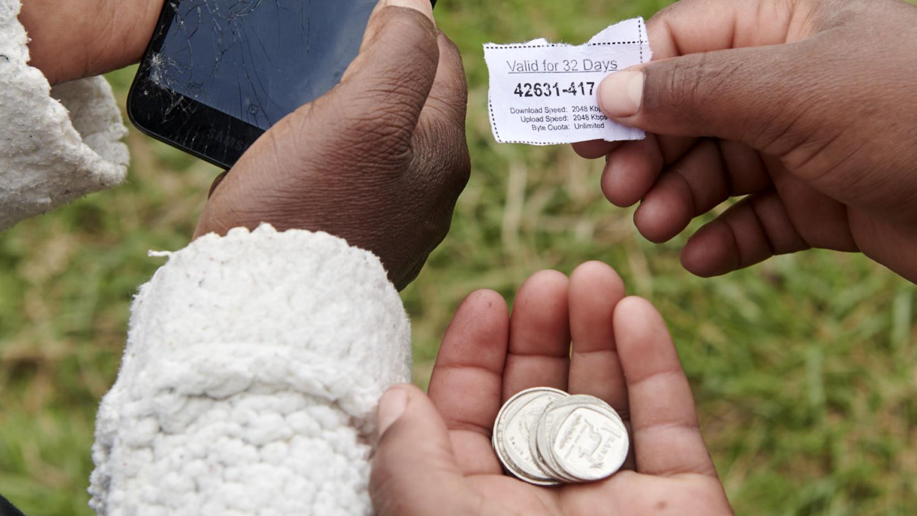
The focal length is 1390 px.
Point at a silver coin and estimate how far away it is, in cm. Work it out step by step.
Location: (522, 433)
Edges: (519, 479), (527, 389)
Size in pixels = √((527 - 519)² + (479 - 389)²) = 90 px
Physical size ≈ 2.2 cm
Depth = focal length × physical size / size in pixels = 1390 × 2.2 / 90 = 34.0 cm
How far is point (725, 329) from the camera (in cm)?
50.5
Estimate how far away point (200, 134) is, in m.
0.38
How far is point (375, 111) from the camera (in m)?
0.33
